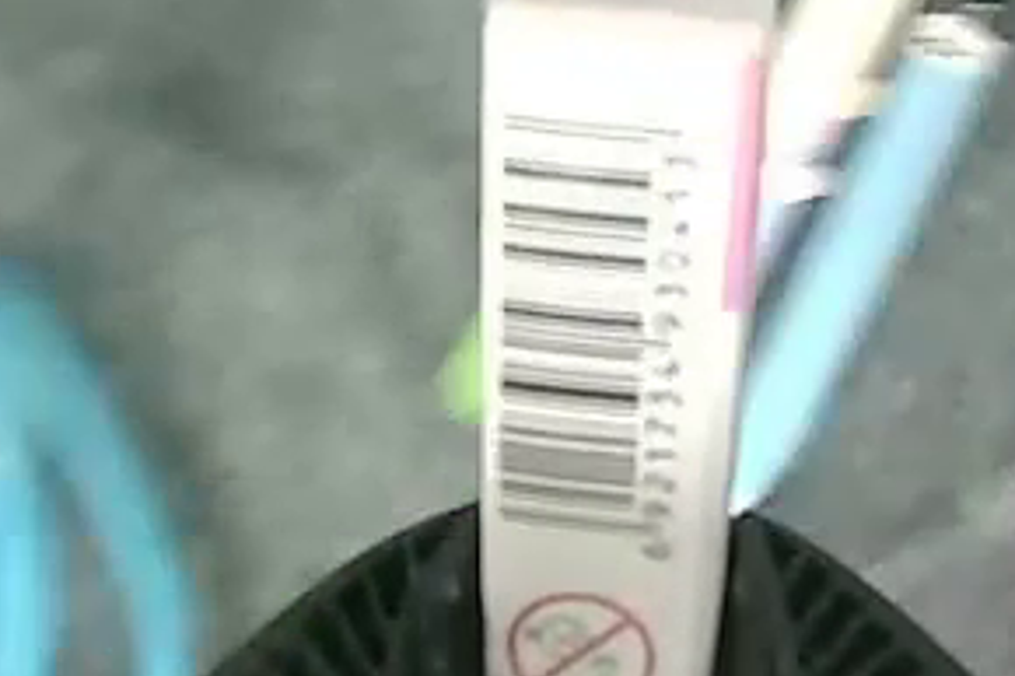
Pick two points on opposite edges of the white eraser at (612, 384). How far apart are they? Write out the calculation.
True size ≈ 1.8 cm
Edge pixels: (483, 373), (737, 396)
Apparent size = √((737 - 483)² + (396 - 373)²) = 255 px
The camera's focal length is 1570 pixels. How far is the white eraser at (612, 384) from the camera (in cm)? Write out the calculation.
Distance from the camera = focal length × true size / apparent size = 1570 × 1.8 / 255 = 11.1 cm
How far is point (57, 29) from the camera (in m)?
0.196
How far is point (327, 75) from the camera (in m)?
0.199
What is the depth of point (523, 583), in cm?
11.9
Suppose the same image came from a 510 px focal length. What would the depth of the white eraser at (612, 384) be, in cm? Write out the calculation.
Distance from the camera = focal length × true size / apparent size = 510 × 1.8 / 255 = 3.6 cm
